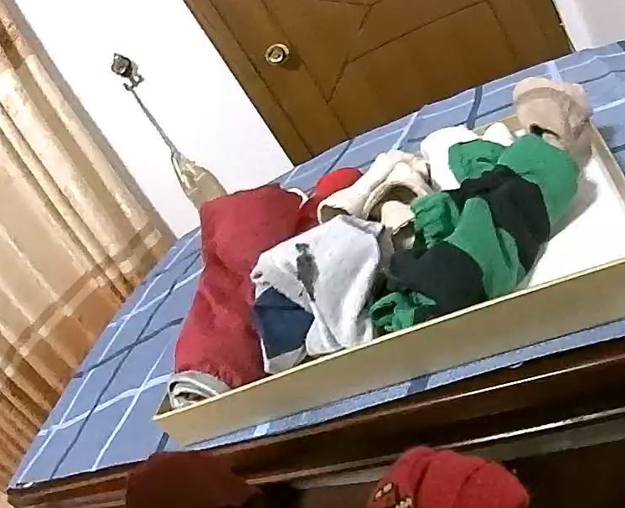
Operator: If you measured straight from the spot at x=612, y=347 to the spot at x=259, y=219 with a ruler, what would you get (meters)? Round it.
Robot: 0.22 m
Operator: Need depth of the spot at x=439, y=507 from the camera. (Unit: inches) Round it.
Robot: 4 in
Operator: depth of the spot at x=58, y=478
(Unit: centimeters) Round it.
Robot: 44 cm
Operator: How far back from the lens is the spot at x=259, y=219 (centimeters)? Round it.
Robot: 33 cm
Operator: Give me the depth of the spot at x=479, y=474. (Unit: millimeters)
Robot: 99 mm
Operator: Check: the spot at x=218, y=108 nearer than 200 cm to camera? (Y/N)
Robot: Y
